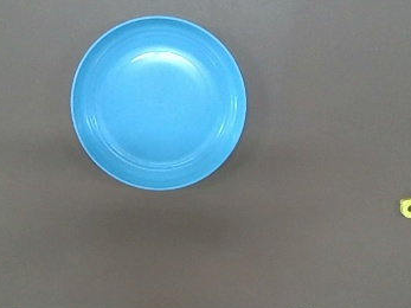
For a two-finger grasp, how wide is the blue plate @ <159, 102>? Measure in millimeters.
198 mm.

Give me the range from the camera to the blue plate @ <159, 102>. Measure in millimeters.
533 mm.

